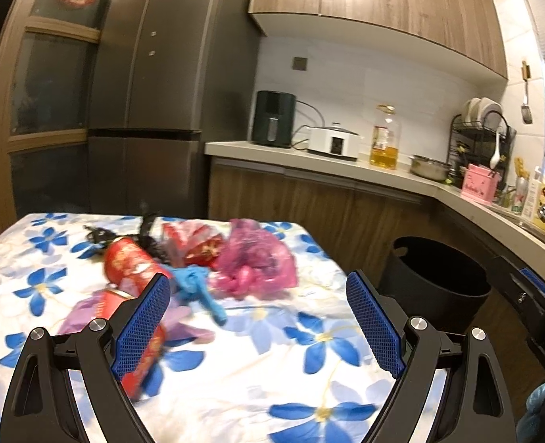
<question>How far off is the spot at <264, 310> from whoever took this picture? Measure in centimeters. Round it. Digits only.</question>
<answer>30</answer>
<question>Looking at this photo, is the spot at <423, 90> farther from the camera than the spot at <178, 95>?</question>
<answer>yes</answer>
<question>What distance separates the spot at <165, 347> from the camera? Measure in centimeters. Round it. Digits only.</question>
<answer>22</answer>
<question>Tell me the distance from the camera to the spot at <281, 332>. Measure in centimeters. Round it. Digits only.</question>
<answer>28</answer>
<question>Would you say the spot at <139, 222> is behind the spot at <429, 169>, depth-wise, from the camera's view?</question>
<answer>no</answer>
